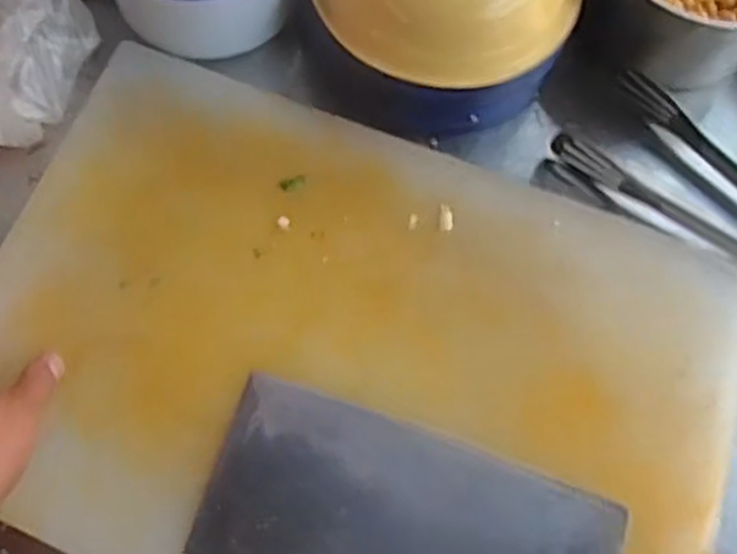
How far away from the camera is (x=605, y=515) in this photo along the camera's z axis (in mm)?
514

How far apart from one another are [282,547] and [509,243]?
0.784 ft

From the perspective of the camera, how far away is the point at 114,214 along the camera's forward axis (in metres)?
0.566

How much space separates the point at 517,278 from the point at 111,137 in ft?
0.984

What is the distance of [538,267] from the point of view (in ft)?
1.925

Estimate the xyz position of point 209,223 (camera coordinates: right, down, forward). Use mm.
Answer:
(-111, -39, 573)

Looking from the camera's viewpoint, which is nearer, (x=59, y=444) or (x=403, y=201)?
(x=59, y=444)

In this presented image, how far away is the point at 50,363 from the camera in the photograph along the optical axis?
526mm

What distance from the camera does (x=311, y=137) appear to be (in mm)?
591

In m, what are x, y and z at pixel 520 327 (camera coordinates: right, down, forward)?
(0.097, 0.028, 0.584)

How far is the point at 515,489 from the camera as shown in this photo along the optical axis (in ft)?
1.671

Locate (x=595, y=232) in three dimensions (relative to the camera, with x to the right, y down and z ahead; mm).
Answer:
(151, -34, 592)

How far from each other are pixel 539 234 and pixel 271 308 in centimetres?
18.8

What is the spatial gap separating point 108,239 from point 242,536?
20.5cm

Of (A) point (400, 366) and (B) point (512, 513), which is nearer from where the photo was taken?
(B) point (512, 513)

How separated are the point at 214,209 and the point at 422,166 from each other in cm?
14.8

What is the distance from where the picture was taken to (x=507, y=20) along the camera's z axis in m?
0.566

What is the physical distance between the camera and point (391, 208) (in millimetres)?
582

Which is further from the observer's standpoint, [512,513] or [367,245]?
[367,245]

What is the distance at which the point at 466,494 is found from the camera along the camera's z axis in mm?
511

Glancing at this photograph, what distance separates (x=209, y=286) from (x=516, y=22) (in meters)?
0.276
